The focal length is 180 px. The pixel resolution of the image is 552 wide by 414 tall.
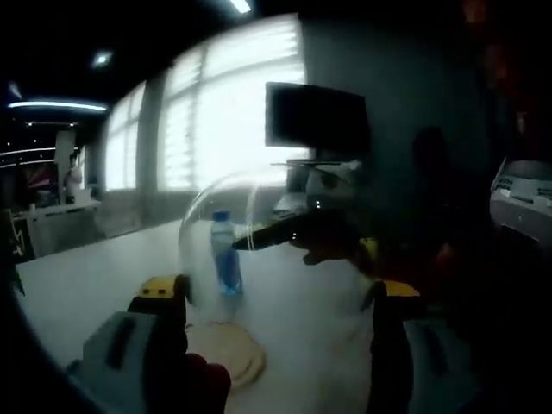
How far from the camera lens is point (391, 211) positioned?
1022 millimetres

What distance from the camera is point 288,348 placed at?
234 millimetres

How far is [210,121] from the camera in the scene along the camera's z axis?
1.563 metres

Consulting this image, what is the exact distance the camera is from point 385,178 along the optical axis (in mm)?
1026

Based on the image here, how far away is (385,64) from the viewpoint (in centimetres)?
92.4

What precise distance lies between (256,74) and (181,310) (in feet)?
5.854

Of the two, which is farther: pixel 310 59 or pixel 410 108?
pixel 310 59

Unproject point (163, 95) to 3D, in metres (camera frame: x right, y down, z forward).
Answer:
(-1.568, -1.396, 1.769)

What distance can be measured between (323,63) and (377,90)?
497 millimetres

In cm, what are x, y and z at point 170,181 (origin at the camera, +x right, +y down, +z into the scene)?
(-123.9, -20.4, 177.9)

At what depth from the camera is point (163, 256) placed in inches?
22.32

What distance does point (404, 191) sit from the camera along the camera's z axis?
0.982m

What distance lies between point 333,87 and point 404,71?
61.3 cm

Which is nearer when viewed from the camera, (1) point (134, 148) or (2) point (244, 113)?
(2) point (244, 113)

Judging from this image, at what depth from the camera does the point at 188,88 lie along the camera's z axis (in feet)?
5.351

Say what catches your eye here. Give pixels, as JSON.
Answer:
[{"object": "Mizone bottle", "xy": [225, 254]}, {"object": "cover", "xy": [220, 215]}, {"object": "table", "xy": [87, 289]}]

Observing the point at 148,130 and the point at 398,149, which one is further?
the point at 148,130

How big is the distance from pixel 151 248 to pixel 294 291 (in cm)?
62.7
